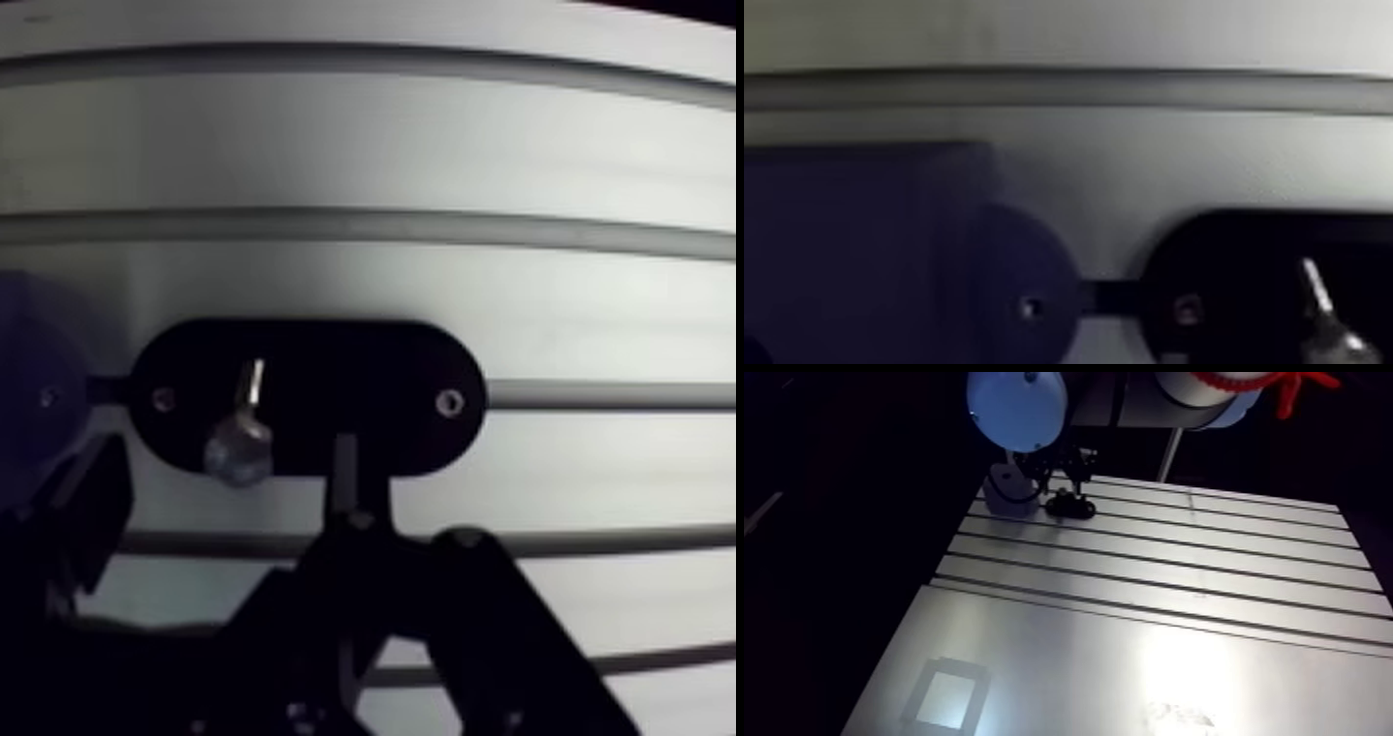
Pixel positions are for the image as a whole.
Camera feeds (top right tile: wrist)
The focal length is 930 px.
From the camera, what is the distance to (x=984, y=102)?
22.3cm

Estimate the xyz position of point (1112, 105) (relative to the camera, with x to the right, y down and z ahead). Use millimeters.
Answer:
(10, -18, 220)

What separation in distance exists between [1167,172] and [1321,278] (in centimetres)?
4.4

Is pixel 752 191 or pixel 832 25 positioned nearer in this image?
pixel 752 191

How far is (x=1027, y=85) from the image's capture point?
222 mm

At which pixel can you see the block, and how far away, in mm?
[846,292], 152 mm

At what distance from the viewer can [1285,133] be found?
215mm

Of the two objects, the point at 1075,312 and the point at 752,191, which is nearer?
the point at 752,191

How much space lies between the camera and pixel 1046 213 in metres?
0.220

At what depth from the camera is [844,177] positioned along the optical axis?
0.497 ft

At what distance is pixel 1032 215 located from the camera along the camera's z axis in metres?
0.218

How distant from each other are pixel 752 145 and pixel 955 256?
79mm

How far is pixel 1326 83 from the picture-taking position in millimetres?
219

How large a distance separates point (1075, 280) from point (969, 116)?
0.046 meters

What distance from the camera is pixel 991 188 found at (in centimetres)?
21.2

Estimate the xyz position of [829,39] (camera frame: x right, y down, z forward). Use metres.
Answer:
(-0.058, -0.035, 0.219)

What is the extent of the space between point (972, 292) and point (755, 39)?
87 millimetres

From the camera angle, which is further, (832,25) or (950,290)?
(832,25)
